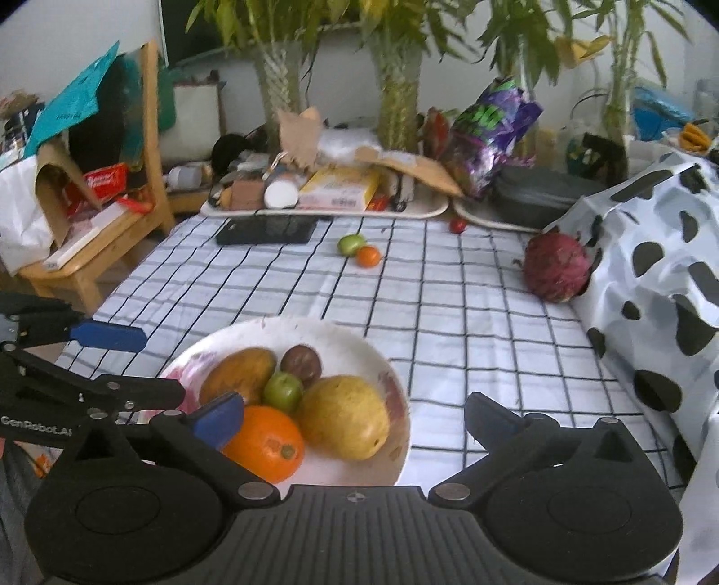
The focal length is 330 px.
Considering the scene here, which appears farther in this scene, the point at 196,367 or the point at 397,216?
the point at 397,216

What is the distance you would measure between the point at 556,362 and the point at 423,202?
0.343 m

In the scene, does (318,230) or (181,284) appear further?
(318,230)

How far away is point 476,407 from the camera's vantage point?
0.376ft

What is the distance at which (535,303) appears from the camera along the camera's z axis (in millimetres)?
334

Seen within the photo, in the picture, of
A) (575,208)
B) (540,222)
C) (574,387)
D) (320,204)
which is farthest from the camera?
(320,204)

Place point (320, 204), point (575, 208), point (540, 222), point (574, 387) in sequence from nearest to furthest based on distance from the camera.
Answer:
point (574, 387) < point (575, 208) < point (540, 222) < point (320, 204)

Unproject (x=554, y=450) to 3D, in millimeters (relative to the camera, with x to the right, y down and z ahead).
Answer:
(51, 35, 70)

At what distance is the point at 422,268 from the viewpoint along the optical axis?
1.290 ft

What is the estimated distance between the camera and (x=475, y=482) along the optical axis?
0.059m

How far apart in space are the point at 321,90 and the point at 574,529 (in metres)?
1.235

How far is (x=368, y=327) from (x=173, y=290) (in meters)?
0.260

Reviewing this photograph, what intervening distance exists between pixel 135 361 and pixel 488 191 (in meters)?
0.532

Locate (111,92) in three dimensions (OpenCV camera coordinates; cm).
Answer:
(-74.8, -67.5, 65.1)

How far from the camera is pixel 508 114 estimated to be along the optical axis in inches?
16.47

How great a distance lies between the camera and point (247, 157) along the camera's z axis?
81.1 centimetres

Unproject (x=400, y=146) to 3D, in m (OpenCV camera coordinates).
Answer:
(0.080, -0.300, 0.553)

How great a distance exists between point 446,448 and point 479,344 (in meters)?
0.112

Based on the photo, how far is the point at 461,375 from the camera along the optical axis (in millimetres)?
272

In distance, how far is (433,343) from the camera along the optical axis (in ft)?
0.991

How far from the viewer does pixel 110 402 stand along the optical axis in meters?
0.123

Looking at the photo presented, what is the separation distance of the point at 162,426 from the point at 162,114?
3.538ft

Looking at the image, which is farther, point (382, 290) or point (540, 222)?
point (540, 222)
